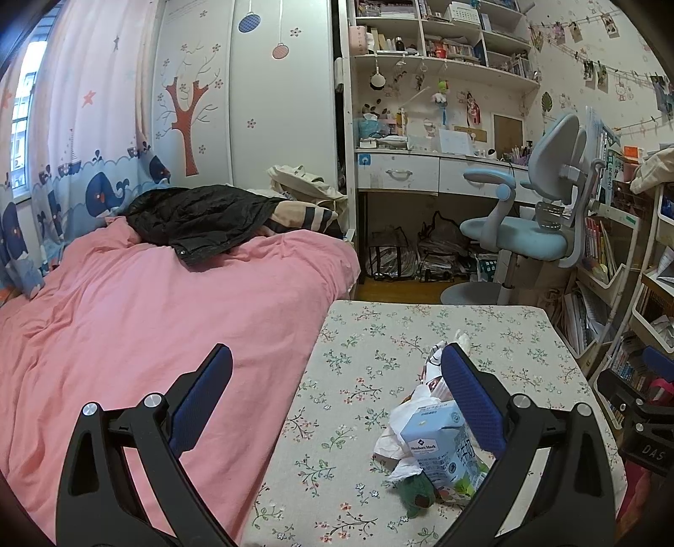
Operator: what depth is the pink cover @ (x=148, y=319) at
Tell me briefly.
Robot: 37 cm from the camera.
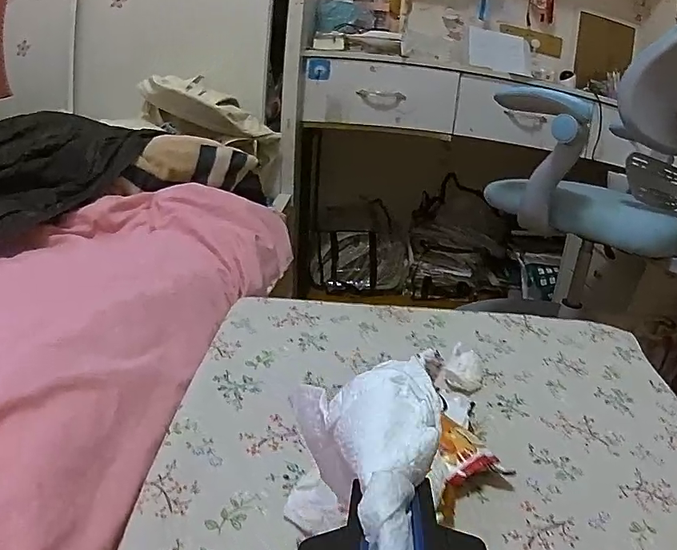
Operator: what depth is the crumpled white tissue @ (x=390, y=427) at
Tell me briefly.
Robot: 11 cm from the camera.
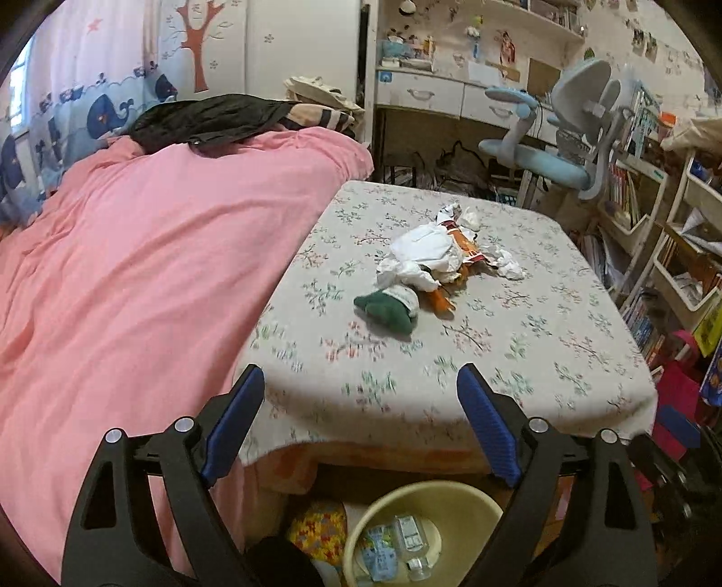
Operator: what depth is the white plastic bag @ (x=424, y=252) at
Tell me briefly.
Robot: 29 cm from the camera.
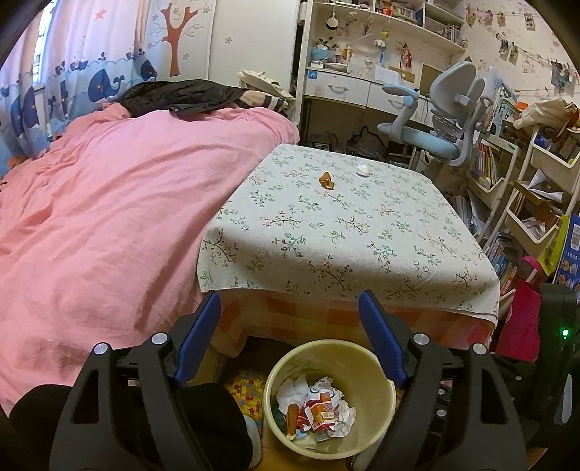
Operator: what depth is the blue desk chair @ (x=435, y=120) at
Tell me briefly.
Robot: 69 cm from the camera.
